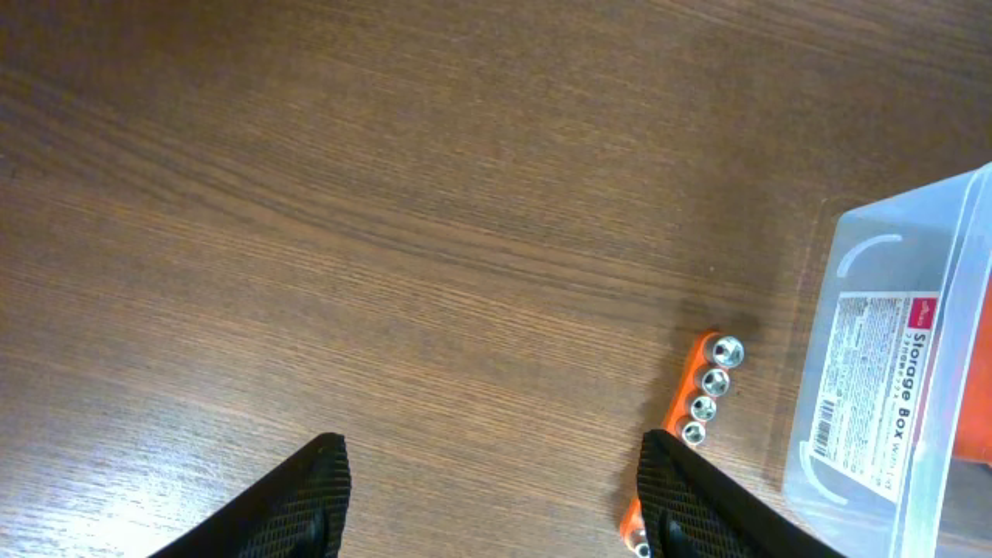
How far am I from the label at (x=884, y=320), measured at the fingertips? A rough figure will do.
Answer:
Around 9 inches
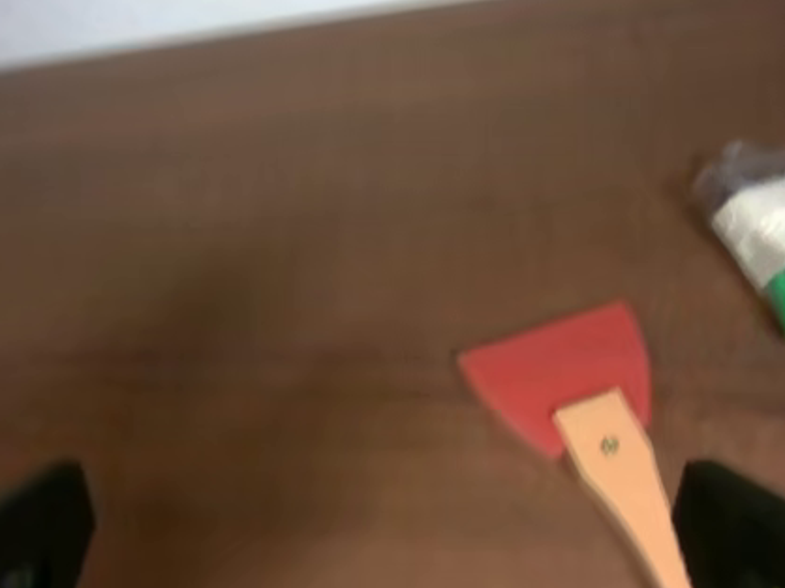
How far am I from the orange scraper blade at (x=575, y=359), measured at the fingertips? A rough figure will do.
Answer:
Around 10 inches
